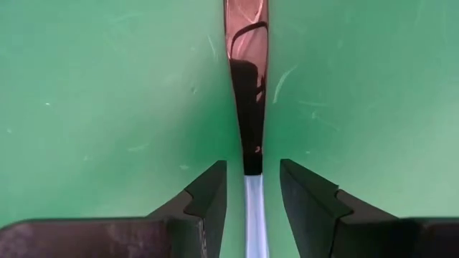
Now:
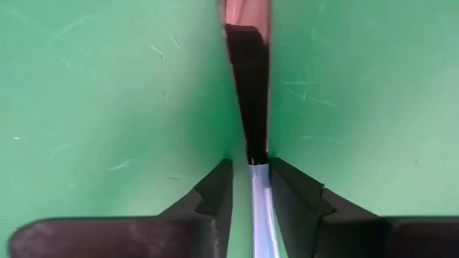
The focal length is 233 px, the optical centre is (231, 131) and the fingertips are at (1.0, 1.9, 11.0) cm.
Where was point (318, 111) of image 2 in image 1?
[321, 128]
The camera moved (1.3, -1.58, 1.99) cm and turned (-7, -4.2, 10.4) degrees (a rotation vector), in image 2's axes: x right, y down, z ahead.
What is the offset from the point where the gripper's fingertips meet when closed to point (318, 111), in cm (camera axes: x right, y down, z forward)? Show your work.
Same point in image 1: (321, 128)
Lens distortion: small
Without the rotation = (321, 128) rotated by (7, 4.2, -10.4) degrees = (338, 80)
Disparity in y = 80 − 111 = -31 px
Pixels from centre = 80 − 131 = -51 px
Depth = (focal length × move down − pixels from centre × move ahead) / disparity = (233 × (-1.58) − (-51) × 1.99) / (-31) = (-368.14 − (-101.49)) / (-31) = -266.65 / (-31) = 8.6 cm
Right of the camera = (x − centre x) × depth / focal length = (318 − 231) × 8.6 / 233 = 3.2 cm
Down from the camera = (y − centre y) × depth / focal length = (111 − 131) × 8.6 / 233 = -0.7 cm
From the fingertips = (right, down, depth) − fingertips = (3.2, -0.7, 8.6) − (1.0, 1.9, 11.0) = (2.2, -2.6, -2.4) cm
Would the fingertips close on that exact spot? no
